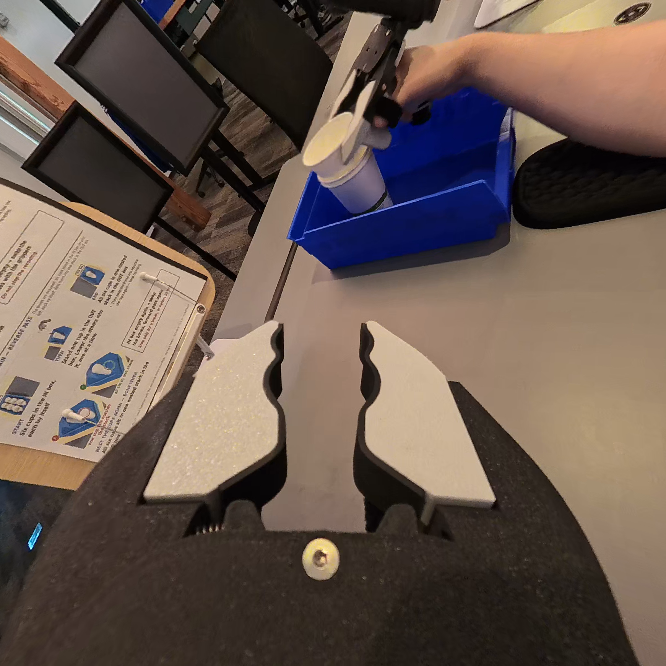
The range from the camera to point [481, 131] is 474 mm.
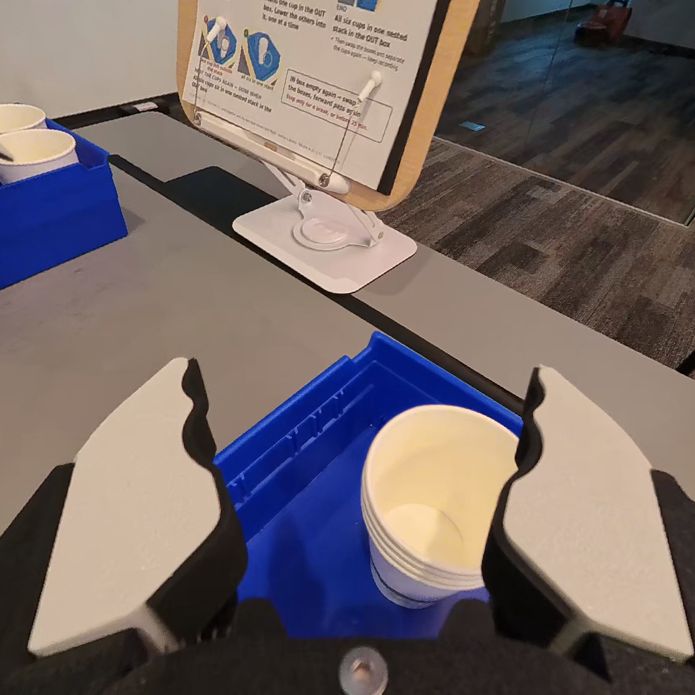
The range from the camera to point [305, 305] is 492 mm.
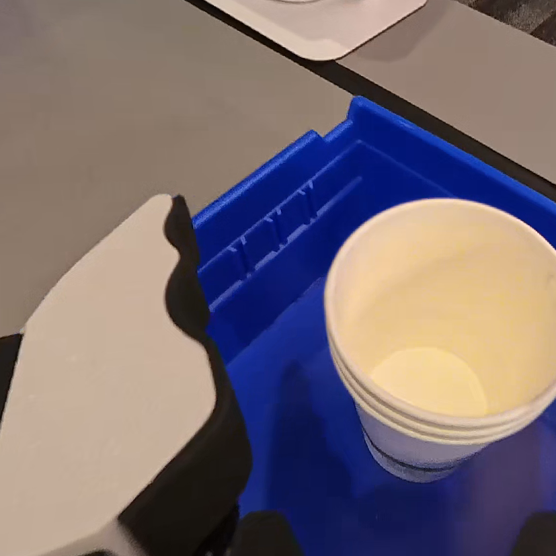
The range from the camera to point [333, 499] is 271 mm.
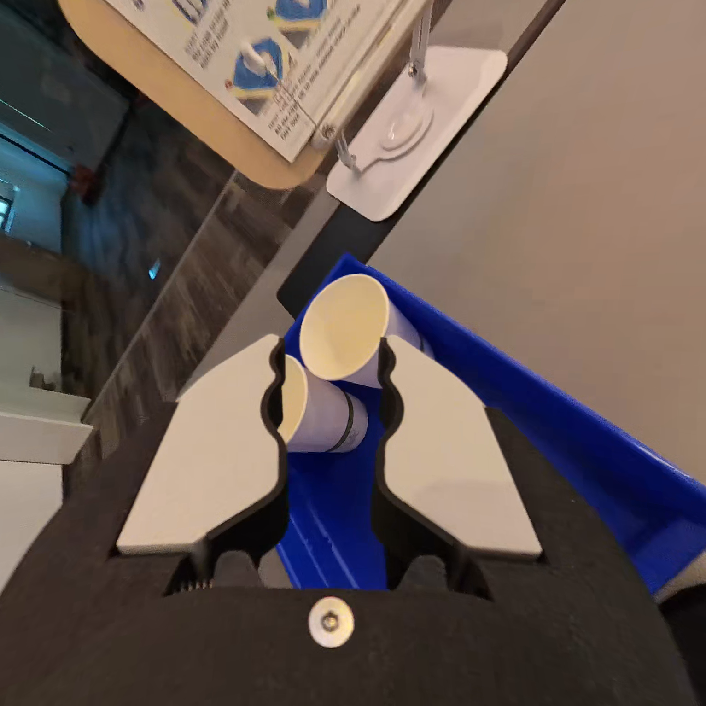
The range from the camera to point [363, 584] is 331 mm.
